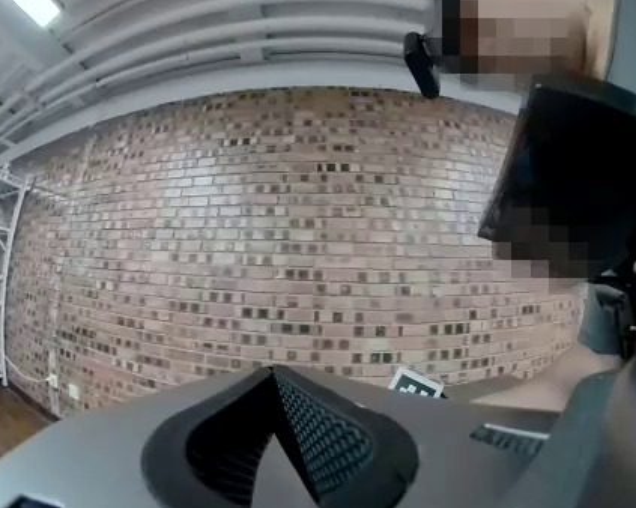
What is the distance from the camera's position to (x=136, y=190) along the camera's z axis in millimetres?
1058

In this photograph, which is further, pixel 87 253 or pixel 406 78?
pixel 406 78

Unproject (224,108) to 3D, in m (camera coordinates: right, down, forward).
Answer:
(-0.552, -0.915, 1.181)

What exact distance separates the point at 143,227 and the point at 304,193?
91.2 cm

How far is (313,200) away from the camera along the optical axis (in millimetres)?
1097

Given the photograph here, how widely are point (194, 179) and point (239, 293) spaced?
68.2 cm

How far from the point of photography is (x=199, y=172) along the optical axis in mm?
1096

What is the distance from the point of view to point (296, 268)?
3.396 feet

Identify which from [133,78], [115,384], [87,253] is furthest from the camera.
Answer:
[133,78]

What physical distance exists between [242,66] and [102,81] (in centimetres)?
109.6

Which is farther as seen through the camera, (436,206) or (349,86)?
(349,86)

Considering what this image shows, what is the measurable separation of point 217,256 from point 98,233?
33.78 inches

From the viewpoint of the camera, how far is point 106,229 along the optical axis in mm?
1003

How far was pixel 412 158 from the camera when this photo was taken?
1169 mm

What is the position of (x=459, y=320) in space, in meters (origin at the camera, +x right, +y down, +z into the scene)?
(0.696, 0.324, 1.036)

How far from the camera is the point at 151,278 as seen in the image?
3.206ft

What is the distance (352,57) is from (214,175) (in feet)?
4.36

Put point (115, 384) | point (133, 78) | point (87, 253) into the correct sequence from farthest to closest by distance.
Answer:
point (133, 78) → point (87, 253) → point (115, 384)

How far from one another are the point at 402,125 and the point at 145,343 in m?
1.86

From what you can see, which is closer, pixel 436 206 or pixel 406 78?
pixel 436 206

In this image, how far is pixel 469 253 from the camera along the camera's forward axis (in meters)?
1.10

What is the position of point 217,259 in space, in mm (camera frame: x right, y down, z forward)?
(-482, 27, 1019)

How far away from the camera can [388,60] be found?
1348mm
